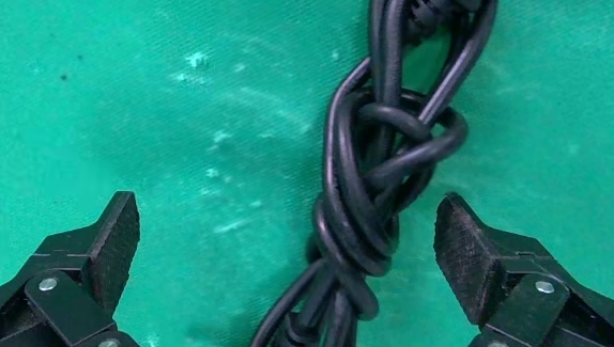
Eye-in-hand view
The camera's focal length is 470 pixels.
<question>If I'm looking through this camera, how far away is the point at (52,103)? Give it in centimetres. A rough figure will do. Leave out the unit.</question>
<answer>17</answer>
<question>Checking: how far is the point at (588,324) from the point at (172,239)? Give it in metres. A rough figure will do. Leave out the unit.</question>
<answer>0.14</answer>
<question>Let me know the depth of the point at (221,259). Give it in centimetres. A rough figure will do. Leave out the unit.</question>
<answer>18</answer>
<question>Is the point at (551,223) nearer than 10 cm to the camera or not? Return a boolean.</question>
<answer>False</answer>
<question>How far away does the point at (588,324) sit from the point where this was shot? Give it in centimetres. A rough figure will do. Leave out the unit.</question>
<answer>11</answer>
